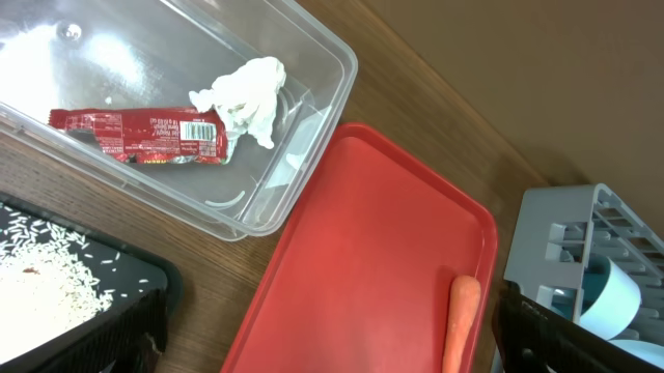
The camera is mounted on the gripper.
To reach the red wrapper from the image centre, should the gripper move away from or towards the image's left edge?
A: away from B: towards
B

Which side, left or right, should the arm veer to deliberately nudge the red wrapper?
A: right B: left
B

